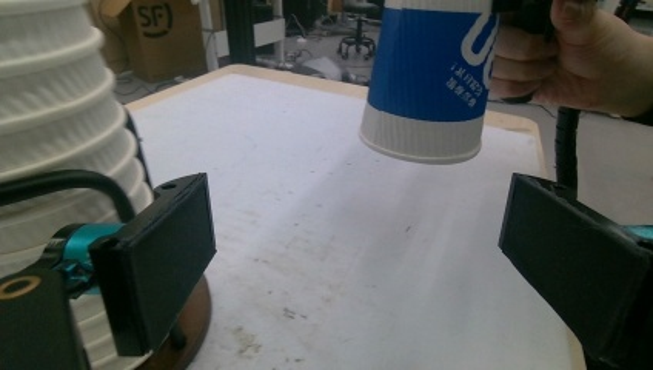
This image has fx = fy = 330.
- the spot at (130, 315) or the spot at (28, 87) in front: The spot at (130, 315)
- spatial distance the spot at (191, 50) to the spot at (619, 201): 268.1cm
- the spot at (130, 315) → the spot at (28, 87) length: 7.8cm
